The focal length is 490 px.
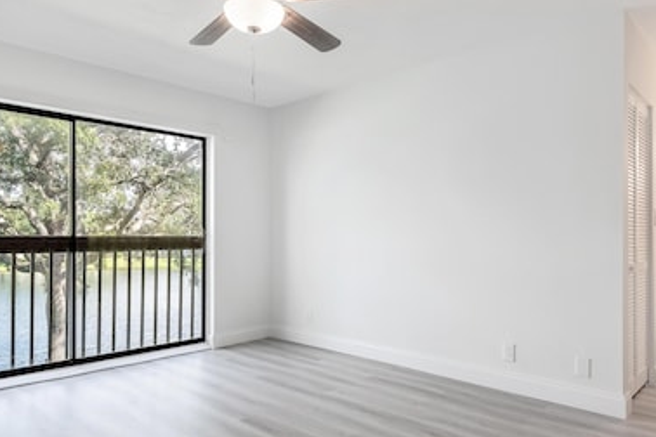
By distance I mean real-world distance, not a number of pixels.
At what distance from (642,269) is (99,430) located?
367cm

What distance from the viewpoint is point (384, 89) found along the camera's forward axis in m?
4.29

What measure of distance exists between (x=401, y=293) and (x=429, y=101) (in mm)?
1589

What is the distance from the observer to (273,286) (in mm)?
5320

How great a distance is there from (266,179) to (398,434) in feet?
10.8

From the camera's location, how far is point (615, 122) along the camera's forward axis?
3.01 metres

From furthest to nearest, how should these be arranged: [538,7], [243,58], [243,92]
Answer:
[243,92]
[243,58]
[538,7]

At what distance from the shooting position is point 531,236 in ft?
11.0

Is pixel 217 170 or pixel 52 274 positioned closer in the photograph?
pixel 52 274

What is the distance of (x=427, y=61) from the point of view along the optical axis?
3.93m

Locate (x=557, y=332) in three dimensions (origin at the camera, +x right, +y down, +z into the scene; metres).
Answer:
(1.51, 0.75, 3.20)

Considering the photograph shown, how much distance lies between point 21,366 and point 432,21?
392 cm

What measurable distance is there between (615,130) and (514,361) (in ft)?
5.40

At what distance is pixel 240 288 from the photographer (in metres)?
5.05

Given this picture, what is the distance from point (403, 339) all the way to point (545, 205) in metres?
1.59

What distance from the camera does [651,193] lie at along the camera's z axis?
356cm

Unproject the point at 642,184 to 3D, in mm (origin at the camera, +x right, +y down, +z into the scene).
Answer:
(2215, -235, 3434)

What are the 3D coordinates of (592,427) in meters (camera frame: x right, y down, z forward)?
(1.51, 1.19, 2.76)

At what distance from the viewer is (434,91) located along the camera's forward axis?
3.91m

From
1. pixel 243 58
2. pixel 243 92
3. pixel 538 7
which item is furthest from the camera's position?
pixel 243 92

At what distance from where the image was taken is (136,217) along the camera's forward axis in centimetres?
452

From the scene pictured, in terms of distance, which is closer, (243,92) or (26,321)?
(26,321)

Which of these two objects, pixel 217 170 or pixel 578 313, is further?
pixel 217 170
